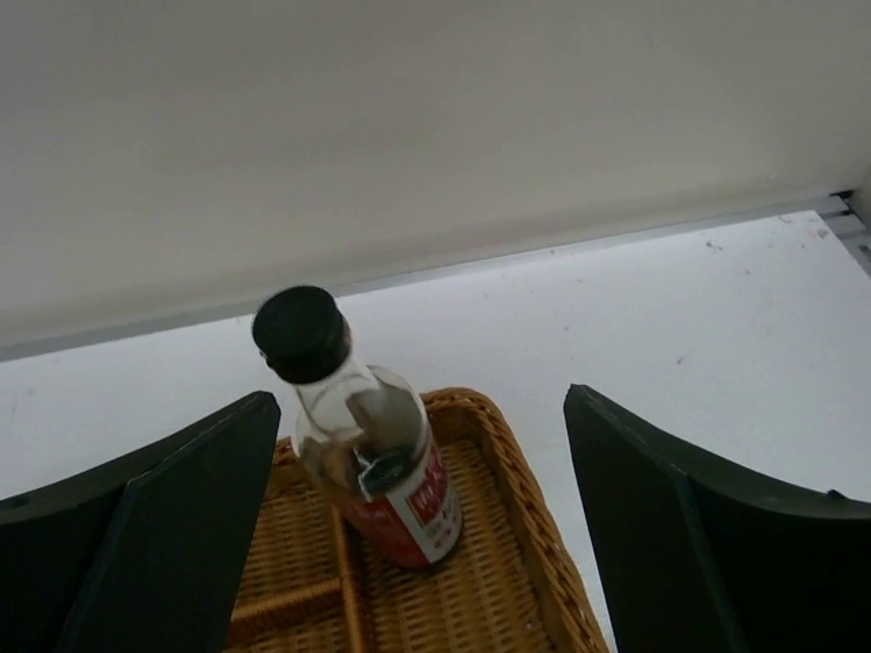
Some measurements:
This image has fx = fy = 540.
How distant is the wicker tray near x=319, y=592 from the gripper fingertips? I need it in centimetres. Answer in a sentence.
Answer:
It's 22.8 cm.
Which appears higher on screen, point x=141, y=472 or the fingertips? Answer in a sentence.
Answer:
The fingertips are higher in the image.
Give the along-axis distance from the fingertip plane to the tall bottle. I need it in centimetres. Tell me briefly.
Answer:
The tall bottle: 3.0 cm.
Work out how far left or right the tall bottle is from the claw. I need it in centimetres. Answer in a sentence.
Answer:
My estimate is 2.6 cm to the left.
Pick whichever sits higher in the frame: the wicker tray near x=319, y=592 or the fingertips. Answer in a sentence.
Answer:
In the frame, the fingertips appear higher than the wicker tray near x=319, y=592.
